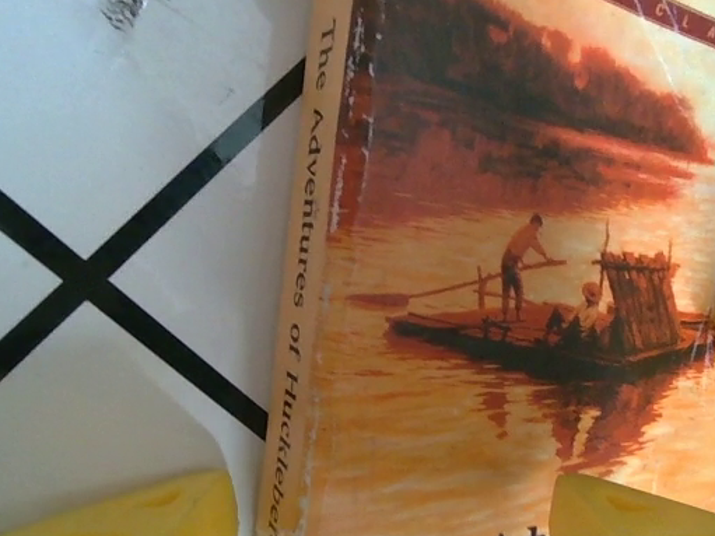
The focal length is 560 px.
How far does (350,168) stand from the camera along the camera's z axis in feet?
0.249

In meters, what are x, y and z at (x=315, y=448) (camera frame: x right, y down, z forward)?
(-0.006, 0.026, 0.078)

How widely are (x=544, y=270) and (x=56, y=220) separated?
0.075 meters

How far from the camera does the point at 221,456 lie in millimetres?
92

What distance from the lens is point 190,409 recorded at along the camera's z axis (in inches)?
3.50

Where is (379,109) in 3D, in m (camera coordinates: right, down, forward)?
(0.003, -0.021, 0.076)

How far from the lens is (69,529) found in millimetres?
72

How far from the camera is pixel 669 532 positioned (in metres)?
0.067

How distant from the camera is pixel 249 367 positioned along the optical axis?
9.2 centimetres

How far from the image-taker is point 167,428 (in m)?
0.087

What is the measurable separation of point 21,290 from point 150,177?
0.076ft

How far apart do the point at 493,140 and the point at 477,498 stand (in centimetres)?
6.0

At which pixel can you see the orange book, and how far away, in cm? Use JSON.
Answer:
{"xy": [501, 308], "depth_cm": 8.9}

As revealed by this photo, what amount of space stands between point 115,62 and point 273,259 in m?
0.036

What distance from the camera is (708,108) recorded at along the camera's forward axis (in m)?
0.104
